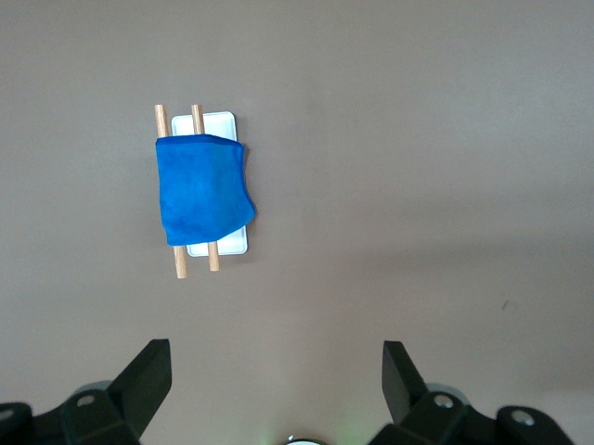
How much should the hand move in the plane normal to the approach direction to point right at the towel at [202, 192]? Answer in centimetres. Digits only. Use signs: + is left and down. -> (12.6, -8.0)
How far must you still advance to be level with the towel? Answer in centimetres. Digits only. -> 34.8
